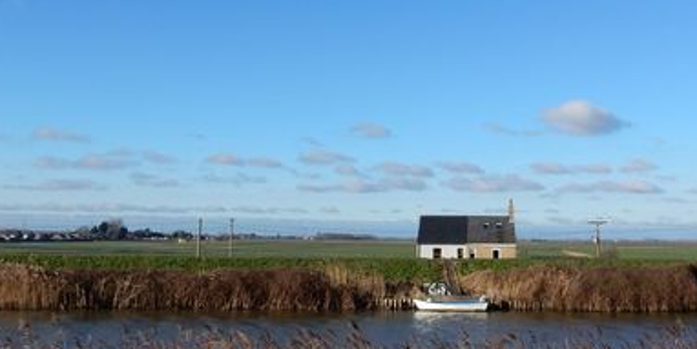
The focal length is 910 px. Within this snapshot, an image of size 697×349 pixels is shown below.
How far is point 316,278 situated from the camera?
1707 inches

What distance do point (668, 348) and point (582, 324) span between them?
2726 cm

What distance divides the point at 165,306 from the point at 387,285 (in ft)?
36.4

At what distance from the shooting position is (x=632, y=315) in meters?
42.2

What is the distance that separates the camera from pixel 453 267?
50.6 meters

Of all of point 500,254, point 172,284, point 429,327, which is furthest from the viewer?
point 500,254

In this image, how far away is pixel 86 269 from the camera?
142 ft

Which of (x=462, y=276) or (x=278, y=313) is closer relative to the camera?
(x=278, y=313)

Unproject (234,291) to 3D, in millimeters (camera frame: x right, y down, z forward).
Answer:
(-5315, 5457, 42264)

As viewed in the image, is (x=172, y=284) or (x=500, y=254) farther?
(x=500, y=254)

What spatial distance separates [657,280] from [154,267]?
26603 millimetres

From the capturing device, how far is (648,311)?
4340 centimetres

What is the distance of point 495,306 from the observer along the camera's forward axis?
146ft

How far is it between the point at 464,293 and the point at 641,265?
1002cm

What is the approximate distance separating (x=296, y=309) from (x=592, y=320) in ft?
44.0

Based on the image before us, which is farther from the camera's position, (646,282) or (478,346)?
(646,282)

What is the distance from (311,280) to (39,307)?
12232 mm

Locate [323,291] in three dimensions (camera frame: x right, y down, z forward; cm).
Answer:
(-117, 557, 4304)

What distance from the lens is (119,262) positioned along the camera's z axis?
175 ft

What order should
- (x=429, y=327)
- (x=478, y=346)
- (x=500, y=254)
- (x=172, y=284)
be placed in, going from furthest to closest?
(x=500, y=254) → (x=172, y=284) → (x=429, y=327) → (x=478, y=346)

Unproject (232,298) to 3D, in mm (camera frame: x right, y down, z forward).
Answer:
(-5376, 5771, 42067)

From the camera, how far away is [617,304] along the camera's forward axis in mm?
42749

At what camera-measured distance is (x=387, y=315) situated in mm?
41790
